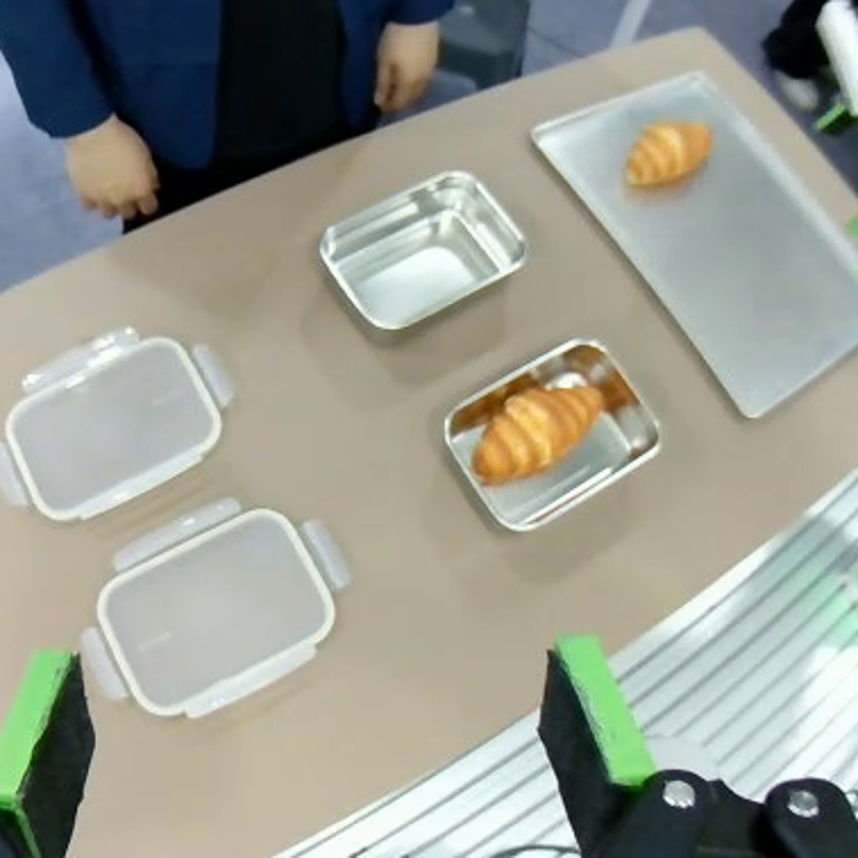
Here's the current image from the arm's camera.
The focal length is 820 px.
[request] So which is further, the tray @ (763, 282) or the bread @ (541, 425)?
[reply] The tray, it's more distant.
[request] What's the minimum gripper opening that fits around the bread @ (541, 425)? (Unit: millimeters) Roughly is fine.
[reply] Roughly 72 mm.
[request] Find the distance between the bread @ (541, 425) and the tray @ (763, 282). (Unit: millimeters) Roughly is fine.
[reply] My estimate is 373 mm.
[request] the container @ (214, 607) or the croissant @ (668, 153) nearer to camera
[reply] The container, by the look of it.
